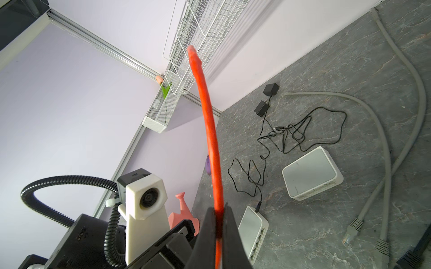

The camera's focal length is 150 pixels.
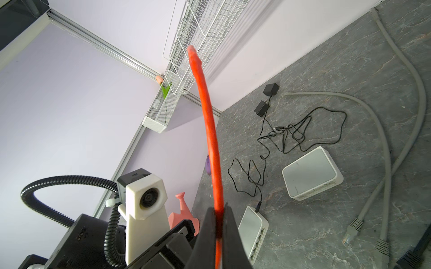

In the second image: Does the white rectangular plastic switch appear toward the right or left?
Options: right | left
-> right
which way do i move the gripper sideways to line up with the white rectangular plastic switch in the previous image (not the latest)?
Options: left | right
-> right
